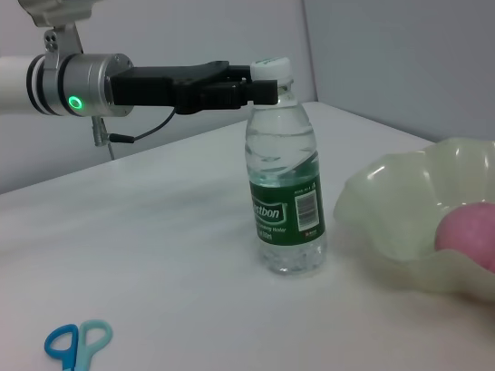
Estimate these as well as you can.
Query: Turn the image upside down: which of the bottle at (280, 139) or the scissors would now appear higher?
Result: the scissors
Query: Which vertical edge of the picture, left or right, is nearest to the scissors?
Result: left
Query: A list of the two items meant to run from right to left was accidentally written left to right. Which item heads that mistaken list, the scissors or the bottle at (280, 139)?
Result: the scissors
